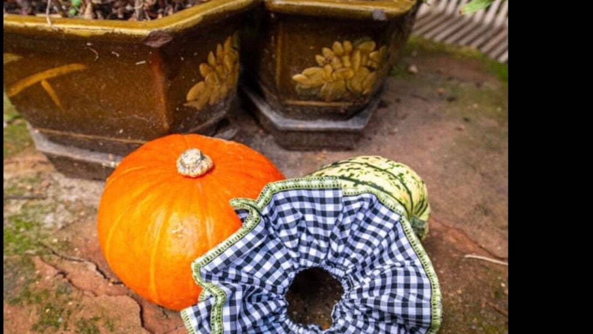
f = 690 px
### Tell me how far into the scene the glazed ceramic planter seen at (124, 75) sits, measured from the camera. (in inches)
22.3 inches

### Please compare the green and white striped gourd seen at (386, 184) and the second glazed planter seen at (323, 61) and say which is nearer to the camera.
the green and white striped gourd

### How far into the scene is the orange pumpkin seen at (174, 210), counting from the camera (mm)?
517 millimeters

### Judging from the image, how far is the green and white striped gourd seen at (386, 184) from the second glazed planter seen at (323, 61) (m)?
0.159 meters

